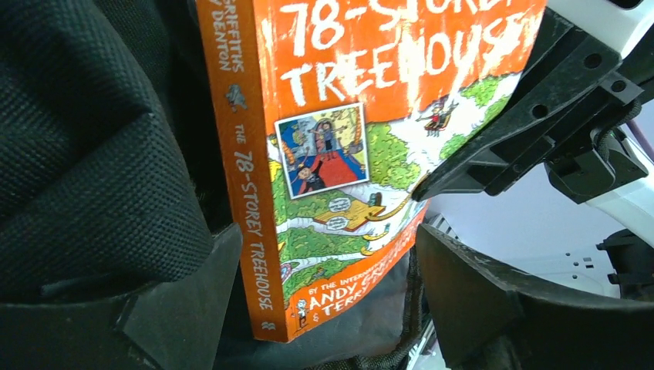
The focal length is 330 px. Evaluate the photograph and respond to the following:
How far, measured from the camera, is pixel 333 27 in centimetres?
11.7

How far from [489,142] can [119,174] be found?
0.17 m

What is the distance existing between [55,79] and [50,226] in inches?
1.17

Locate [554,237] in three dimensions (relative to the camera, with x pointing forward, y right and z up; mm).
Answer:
(731, 502, -108)

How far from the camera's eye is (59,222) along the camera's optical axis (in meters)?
0.07

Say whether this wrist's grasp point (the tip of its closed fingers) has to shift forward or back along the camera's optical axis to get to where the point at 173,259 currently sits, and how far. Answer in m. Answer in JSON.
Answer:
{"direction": "back", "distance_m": 0.064}

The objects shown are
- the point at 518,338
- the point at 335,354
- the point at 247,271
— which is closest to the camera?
the point at 518,338

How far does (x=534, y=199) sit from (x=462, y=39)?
28.15 inches

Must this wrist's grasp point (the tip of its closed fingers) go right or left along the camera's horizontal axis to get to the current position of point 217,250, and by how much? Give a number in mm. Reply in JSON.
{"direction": "left", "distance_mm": 38}

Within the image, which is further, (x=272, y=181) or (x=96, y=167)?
(x=272, y=181)

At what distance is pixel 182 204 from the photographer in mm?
84

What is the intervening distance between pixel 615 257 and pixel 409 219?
404 millimetres

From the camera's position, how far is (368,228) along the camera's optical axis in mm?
175

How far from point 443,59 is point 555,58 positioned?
8.2cm

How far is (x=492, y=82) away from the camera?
159mm

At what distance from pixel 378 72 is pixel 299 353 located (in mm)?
171

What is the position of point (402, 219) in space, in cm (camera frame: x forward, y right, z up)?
(18.6, 4.1, -1.7)

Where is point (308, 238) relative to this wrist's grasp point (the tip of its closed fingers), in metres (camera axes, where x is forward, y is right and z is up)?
(0.014, -0.008, -0.006)

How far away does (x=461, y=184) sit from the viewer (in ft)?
0.68

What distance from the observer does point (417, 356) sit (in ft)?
1.96

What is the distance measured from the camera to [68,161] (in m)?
0.07

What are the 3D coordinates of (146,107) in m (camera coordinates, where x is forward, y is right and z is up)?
(0.074, -0.041, 0.018)

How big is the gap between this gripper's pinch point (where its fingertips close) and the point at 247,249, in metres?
0.04

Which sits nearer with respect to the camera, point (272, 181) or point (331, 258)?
point (272, 181)

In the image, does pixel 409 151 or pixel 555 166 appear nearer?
pixel 409 151

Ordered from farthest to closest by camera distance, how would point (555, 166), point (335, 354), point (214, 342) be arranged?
1. point (555, 166)
2. point (335, 354)
3. point (214, 342)

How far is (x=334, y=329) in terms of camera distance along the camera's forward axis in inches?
8.53
